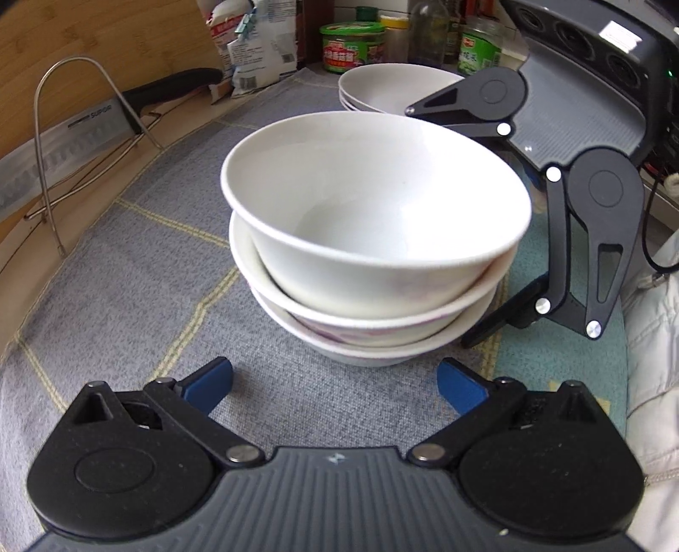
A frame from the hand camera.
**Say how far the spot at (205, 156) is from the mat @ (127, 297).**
16.4 cm

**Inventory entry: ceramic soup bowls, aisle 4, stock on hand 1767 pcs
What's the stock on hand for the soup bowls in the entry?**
The stock on hand is 1767 pcs.

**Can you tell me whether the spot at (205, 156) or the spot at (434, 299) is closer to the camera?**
the spot at (434, 299)

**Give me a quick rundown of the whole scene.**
White bowls are stacked on a grey cloth with yellow lines, with a gripper in the foreground and another one reaching in from the right. A knife, a wooden board and a metal wire stand are on the left. Cans, jars and packets sit at the back.

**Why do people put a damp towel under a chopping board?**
It keeps the board from sliding around while they cut.

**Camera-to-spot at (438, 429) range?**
13.9 cm

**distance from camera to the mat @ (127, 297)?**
18.0 cm

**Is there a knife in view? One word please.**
Yes

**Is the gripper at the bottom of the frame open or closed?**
The gripper at the bottom is open.

